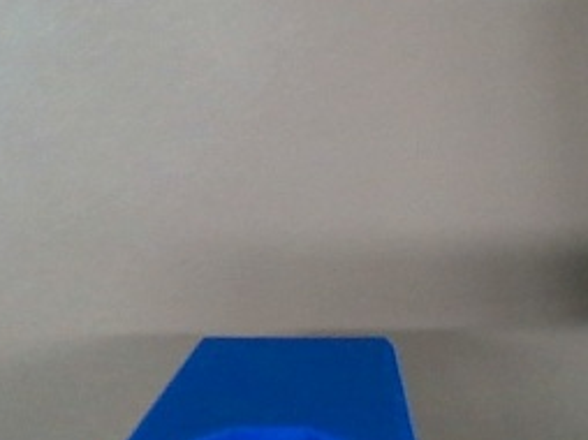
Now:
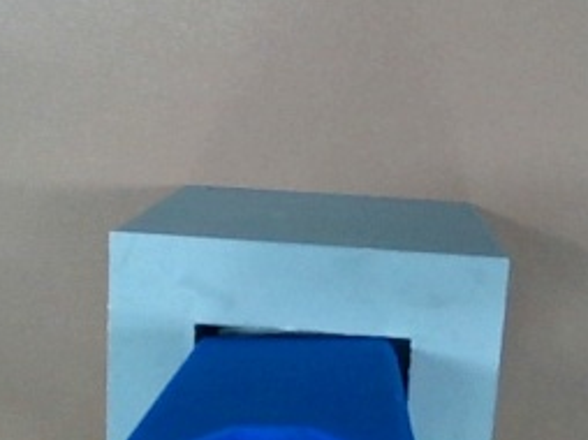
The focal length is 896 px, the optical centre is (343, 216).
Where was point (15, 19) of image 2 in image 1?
out of view
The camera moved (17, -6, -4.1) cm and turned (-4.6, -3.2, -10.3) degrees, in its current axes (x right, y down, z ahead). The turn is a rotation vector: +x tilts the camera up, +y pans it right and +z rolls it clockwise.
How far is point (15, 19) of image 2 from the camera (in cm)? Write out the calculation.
In image 1: out of view, so can't triangulate
Depth ≈ 27.1 cm
